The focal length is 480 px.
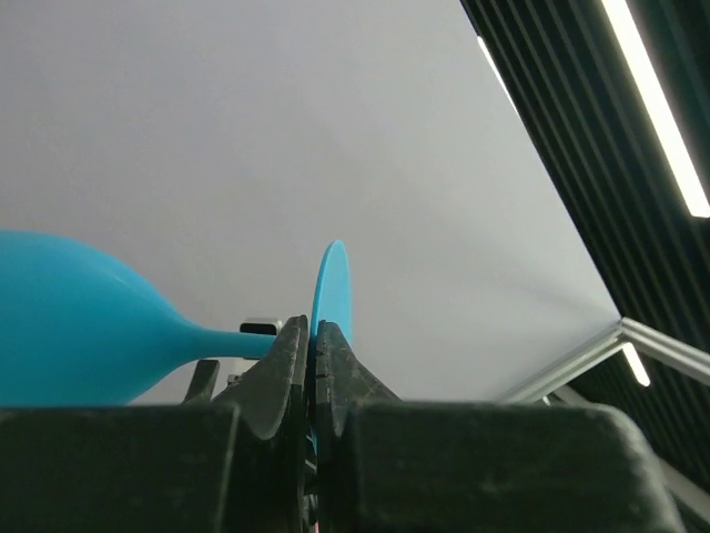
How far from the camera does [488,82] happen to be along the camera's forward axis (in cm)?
77.9

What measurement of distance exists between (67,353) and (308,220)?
2.094ft

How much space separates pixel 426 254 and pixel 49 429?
0.802m

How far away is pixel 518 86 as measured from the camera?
2.832 meters

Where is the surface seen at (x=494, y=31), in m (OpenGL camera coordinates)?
(0.764, 1.298, -2.702)

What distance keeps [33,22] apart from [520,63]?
2.556 meters

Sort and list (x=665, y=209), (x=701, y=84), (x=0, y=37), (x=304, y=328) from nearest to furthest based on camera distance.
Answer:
(x=304, y=328)
(x=0, y=37)
(x=701, y=84)
(x=665, y=209)

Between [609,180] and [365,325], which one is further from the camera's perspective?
[609,180]

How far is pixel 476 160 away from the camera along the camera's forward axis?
0.801 meters

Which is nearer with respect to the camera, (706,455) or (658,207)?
(658,207)

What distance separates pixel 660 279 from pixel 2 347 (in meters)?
3.234

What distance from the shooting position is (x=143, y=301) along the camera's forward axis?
161 millimetres

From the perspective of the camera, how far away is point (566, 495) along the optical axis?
0.031m

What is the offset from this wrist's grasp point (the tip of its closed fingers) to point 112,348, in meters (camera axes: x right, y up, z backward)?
(-0.064, -0.008, -0.002)

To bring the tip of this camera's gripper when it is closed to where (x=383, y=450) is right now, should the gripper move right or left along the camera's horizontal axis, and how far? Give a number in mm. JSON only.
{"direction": "right", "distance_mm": 17}

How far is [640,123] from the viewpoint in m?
2.234

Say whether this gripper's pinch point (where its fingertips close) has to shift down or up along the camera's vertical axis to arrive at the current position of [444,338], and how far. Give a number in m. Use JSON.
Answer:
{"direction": "down", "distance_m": 0.107}

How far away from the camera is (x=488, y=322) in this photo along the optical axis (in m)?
0.865

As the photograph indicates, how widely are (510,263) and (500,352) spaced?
0.163 m

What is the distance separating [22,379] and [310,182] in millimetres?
643

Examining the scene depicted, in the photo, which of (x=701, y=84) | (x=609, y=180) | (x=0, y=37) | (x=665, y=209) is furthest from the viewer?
(x=609, y=180)

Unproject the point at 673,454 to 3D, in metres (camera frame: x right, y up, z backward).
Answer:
(2.415, -1.430, -3.806)

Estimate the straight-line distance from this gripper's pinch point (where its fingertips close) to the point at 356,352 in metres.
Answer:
0.700

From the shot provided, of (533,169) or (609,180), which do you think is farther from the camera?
(609,180)

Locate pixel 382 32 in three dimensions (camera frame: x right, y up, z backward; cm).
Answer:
(4.0, 35.7, -73.6)

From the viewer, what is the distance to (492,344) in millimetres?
876

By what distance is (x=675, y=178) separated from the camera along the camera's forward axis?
88.38 inches
